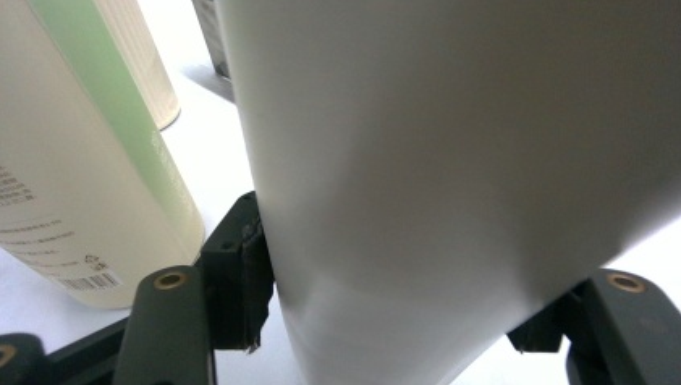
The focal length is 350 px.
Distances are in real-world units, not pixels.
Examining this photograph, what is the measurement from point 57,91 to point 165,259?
0.315 feet

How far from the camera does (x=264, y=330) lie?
0.591ft

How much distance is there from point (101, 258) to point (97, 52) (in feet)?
0.278

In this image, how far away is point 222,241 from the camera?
77 mm

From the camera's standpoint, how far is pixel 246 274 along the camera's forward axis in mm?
76

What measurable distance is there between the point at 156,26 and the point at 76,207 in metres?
0.351

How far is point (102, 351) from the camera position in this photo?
64 mm

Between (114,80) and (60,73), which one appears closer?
(60,73)

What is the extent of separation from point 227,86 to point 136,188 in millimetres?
198

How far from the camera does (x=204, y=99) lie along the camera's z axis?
0.307 meters

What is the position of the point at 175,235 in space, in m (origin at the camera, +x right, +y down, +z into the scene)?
(-0.084, 0.022, 0.179)

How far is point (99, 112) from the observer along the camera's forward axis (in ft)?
0.398

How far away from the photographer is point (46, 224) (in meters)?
0.128

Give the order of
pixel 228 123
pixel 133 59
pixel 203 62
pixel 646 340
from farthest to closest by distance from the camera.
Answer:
pixel 203 62, pixel 228 123, pixel 133 59, pixel 646 340

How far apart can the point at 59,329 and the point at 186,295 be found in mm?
172

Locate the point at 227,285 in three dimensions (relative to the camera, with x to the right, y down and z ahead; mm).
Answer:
(-24, 20, 75)

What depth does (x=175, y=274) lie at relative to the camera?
0.232ft

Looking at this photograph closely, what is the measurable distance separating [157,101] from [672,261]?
0.358m

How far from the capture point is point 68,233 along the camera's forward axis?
0.135 meters

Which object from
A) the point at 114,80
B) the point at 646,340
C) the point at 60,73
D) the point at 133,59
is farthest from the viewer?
the point at 133,59

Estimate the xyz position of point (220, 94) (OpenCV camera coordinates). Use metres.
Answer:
(-0.106, -0.087, 0.312)

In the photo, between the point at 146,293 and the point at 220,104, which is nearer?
the point at 146,293
